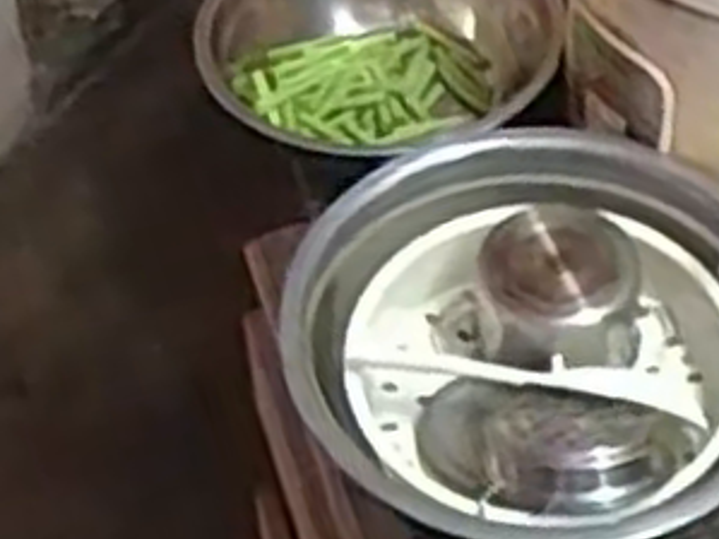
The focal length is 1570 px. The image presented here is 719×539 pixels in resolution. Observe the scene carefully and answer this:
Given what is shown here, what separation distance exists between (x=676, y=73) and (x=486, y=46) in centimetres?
22.2

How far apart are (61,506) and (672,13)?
1.221 metres

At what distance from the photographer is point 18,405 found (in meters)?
1.933

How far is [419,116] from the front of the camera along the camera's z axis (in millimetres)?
1030

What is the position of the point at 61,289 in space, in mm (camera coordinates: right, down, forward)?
(-379, 25, 2006)

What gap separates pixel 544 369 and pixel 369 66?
0.307 meters

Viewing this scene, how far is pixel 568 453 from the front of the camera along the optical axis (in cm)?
76.9

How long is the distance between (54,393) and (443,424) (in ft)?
3.743

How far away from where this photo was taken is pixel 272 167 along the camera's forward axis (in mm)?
2048

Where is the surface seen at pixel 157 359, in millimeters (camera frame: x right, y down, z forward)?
(-248, 110, 1945)

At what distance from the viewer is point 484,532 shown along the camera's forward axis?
2.419 feet

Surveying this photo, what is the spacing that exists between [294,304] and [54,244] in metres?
1.257

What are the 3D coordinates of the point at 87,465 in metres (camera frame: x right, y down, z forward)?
(-0.321, 0.230, 1.876)

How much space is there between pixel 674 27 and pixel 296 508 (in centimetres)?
57.7

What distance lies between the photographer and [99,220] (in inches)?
80.46

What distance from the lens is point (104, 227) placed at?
2.040m

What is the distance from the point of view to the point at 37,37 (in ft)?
7.315

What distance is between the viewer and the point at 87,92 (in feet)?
7.051
